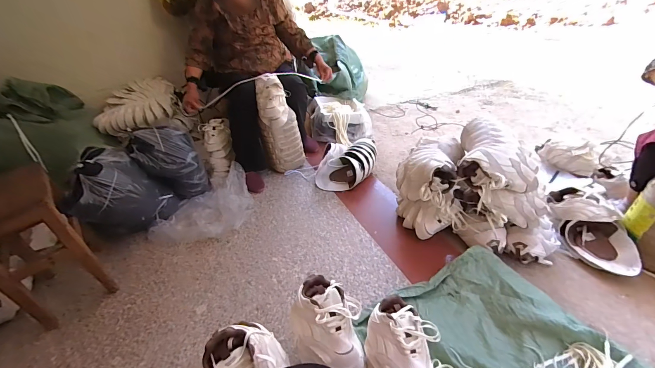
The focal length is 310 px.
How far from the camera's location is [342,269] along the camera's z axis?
1.055 meters

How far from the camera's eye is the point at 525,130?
1940 mm

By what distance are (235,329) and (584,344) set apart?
2.678 ft

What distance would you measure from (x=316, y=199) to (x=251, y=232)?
318 millimetres

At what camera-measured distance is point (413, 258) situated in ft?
3.522

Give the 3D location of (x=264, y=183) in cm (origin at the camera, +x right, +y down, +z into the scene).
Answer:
(-30.2, -0.1, 150.5)

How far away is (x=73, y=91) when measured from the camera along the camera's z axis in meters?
1.651

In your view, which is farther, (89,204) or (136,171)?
(136,171)

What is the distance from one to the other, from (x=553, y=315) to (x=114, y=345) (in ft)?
3.935

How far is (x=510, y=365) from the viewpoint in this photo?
2.470 feet

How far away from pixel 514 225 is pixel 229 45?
4.793ft

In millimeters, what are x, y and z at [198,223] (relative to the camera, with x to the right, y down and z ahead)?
(-512, 157, 1240)

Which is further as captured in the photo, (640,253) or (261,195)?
(261,195)

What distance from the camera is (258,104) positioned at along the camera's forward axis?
4.486 ft

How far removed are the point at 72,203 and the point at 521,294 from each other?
52.64 inches

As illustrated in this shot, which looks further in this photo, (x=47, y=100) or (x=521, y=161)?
(x=47, y=100)

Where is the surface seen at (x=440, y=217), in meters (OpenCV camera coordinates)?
(0.392, 0.115, 1.079)

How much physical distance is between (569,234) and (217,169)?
58.33 inches

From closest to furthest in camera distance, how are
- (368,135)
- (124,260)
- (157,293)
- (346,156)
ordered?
(157,293)
(124,260)
(346,156)
(368,135)

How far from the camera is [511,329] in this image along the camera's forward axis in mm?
809

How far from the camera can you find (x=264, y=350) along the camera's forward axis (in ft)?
2.062

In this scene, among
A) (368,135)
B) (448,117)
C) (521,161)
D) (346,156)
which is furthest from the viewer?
(448,117)

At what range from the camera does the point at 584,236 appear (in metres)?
1.097
